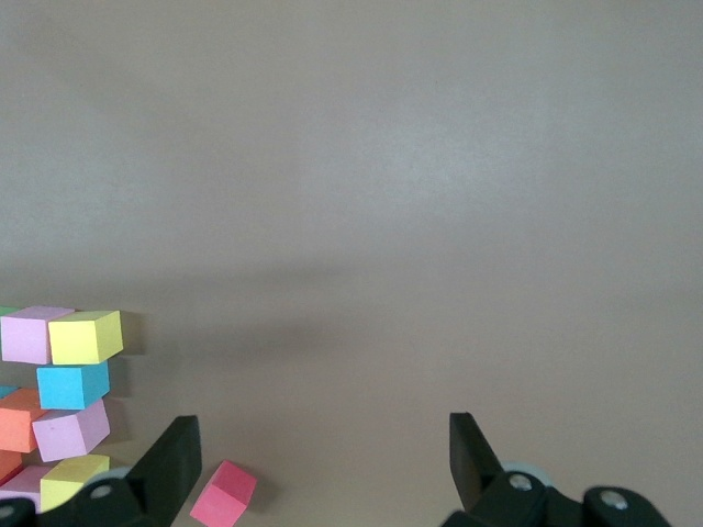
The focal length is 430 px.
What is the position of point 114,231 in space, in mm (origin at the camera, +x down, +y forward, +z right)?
(-48, 598, -339)

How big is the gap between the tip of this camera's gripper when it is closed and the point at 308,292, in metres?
0.444

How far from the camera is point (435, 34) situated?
1.822 feet

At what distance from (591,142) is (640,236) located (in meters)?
0.149

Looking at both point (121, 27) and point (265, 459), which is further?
point (265, 459)

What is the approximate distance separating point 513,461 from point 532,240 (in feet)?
1.089

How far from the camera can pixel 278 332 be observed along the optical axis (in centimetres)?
61.2

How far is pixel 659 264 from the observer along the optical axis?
0.589 m

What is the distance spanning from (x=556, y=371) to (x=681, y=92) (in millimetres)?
412

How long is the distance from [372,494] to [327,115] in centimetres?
56.0

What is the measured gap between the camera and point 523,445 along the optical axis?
2.065ft

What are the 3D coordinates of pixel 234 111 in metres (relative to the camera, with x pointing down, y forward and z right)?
(-0.208, 0.573, -0.162)

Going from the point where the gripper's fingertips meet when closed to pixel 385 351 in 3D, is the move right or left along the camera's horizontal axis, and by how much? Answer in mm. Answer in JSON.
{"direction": "right", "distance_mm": 55}

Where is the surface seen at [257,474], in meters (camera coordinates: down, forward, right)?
(0.320, 0.644, -0.147)

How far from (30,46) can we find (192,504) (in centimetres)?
69.7

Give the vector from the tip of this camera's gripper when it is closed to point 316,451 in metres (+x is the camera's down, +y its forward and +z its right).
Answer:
(0.221, 0.473, -0.045)

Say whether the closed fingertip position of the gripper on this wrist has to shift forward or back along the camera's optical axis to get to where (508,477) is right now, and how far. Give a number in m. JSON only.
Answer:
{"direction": "back", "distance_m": 0.058}

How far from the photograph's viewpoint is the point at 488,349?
2.002ft

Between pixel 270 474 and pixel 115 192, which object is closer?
pixel 115 192

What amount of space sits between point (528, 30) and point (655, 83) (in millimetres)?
183

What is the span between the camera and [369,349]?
61.3cm

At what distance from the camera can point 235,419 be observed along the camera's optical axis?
63.2 centimetres

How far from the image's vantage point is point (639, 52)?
21.77 inches

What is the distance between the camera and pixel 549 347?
1.995ft
